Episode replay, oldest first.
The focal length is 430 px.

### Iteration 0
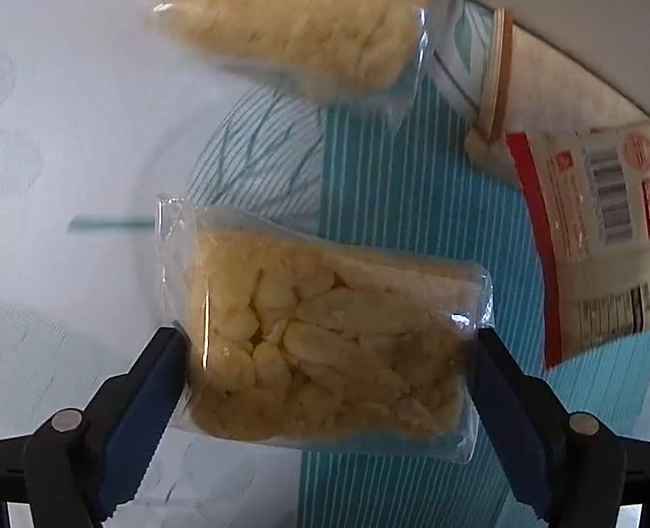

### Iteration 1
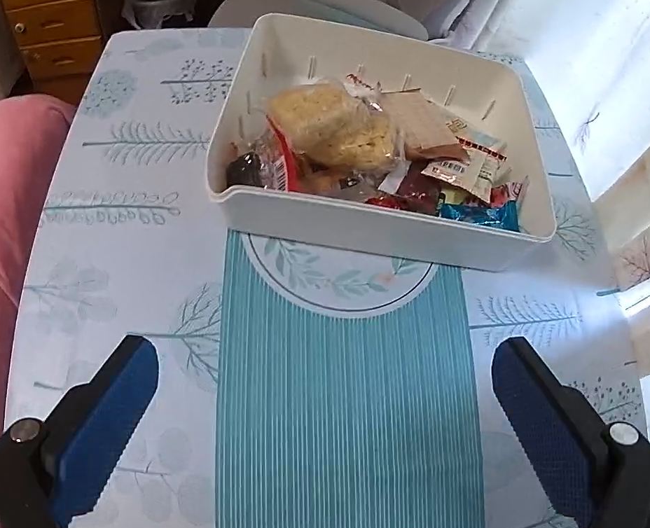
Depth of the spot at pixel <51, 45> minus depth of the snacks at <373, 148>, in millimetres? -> ~704 millimeters.
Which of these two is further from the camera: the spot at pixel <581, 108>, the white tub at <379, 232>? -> The spot at pixel <581, 108>.
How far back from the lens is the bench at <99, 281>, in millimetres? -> ~371 millimeters.
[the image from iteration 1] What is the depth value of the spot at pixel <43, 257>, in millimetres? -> ~370 millimeters.
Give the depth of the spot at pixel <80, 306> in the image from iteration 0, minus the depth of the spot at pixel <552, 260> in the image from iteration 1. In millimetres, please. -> -320 millimeters.
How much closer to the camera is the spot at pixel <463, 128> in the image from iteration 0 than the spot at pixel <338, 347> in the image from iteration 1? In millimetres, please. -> 231 millimeters.
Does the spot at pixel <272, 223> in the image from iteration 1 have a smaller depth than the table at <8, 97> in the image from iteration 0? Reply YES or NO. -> NO.
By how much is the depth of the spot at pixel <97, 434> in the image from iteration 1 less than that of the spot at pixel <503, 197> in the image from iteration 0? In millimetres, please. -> 80 millimeters.
